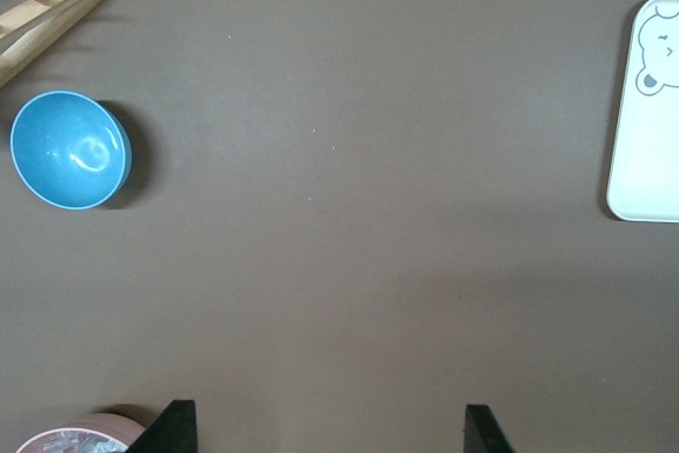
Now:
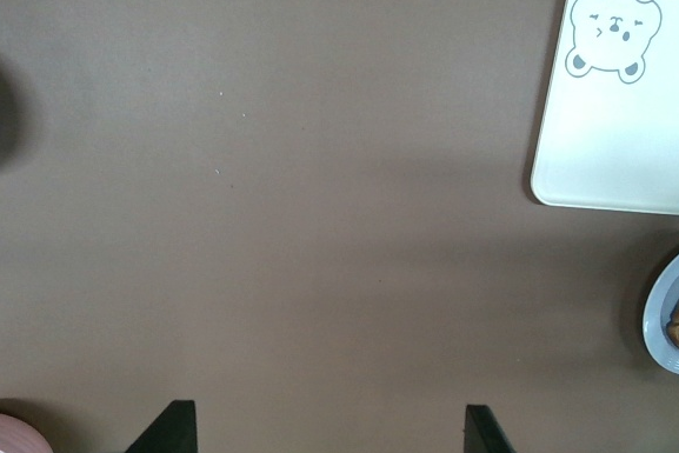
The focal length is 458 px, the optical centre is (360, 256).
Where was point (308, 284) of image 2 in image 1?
[391, 301]
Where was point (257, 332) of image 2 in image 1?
[343, 347]
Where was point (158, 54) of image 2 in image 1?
[262, 100]
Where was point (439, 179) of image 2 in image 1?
[514, 199]
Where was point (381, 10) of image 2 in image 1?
[455, 48]
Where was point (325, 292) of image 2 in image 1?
[407, 309]
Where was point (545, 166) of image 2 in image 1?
[621, 182]
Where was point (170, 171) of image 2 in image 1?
[269, 199]
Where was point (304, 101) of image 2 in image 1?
[386, 133]
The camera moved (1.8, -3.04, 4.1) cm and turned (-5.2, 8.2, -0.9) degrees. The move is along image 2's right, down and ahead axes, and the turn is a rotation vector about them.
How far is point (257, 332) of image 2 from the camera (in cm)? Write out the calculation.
Same point in image 1: (343, 347)
Lens distortion: small
Corrected for the turn = (343, 347) rotated by (5.2, -8.2, 0.9) degrees = (276, 305)
Disparity in y = 305 - 332 = -27 px
Pixels from centre = 305 - 256 = 49 px
Depth = (focal length × move down - pixels from centre × move ahead) / disparity = (458 × (-3.04) - 49 × 4.1) / (-27) = (-1392.32 - 200.9) / (-27) = -1593.22 / (-27) = 59.0 cm
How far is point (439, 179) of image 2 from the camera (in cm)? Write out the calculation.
Same point in image 1: (514, 199)
Lens distortion: small
Corrected for the turn = (514, 199) rotated by (5.2, -8.2, 0.9) degrees = (447, 161)
Disparity in y = 161 - 179 = -18 px
Pixels from centre = 161 - 256 = -95 px
Depth = (focal length × move down - pixels from centre × move ahead) / disparity = (458 × (-3.04) - (-95) × 4.1) / (-18) = (-1392.32 - (-389.5)) / (-18) = -1002.82 / (-18) = 55.7 cm
